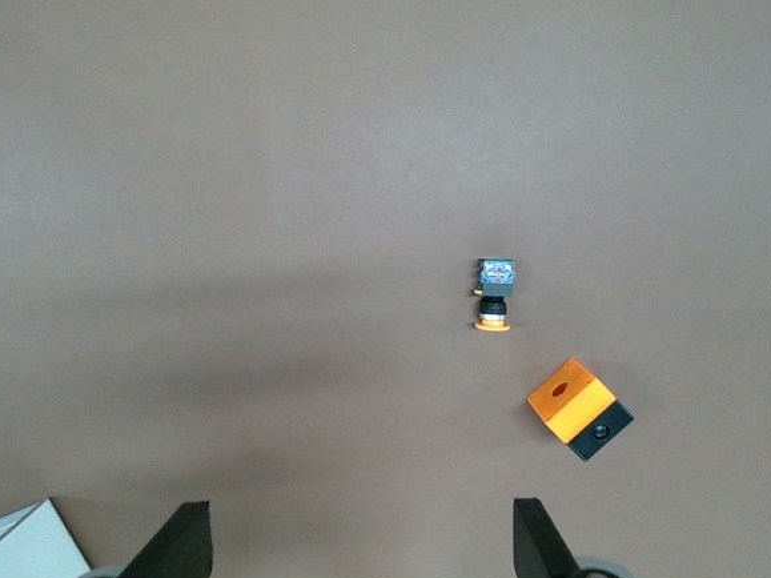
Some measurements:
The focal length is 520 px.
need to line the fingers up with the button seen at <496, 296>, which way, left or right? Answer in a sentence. With the gripper as reference, the button seen at <496, 296> sits to the right.
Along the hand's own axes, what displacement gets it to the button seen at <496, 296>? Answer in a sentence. The hand-frame displacement from the fingertips to the button seen at <496, 296> is 12.3 cm right, 4.1 cm up and 40.4 cm forward.
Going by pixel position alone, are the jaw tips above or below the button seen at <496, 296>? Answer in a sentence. In the shot, the jaw tips are below the button seen at <496, 296>.
